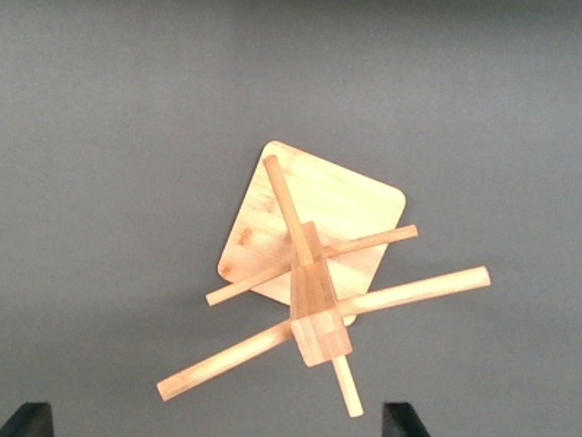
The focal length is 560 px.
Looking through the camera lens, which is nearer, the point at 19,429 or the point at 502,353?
the point at 19,429

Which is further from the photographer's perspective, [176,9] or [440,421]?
[440,421]

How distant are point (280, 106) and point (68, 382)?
1.320 ft

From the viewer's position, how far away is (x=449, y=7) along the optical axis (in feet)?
1.95

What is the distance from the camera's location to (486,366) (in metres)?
0.64

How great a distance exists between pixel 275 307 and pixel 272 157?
0.30 m

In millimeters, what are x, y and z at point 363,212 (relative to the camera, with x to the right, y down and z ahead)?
(76, -6, 605)

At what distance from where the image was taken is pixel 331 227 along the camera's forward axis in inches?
23.87

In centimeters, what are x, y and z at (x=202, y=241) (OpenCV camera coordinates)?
(-9.9, 2.6, 62.1)

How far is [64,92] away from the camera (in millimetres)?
604

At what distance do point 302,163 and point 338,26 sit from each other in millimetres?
148

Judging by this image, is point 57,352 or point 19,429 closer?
point 19,429

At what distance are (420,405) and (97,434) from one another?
0.38 metres

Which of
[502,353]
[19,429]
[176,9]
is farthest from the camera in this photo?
[502,353]

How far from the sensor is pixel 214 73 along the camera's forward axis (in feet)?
1.97

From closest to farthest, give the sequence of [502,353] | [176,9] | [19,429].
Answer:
[19,429], [176,9], [502,353]

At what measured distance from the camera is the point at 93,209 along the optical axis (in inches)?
24.30

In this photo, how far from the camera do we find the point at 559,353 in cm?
63.3

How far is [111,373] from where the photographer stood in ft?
2.09

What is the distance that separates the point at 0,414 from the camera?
0.64 meters

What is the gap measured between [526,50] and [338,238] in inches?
10.75

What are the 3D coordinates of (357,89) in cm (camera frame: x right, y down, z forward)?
(6.9, -13.7, 60.3)

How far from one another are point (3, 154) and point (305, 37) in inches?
14.21
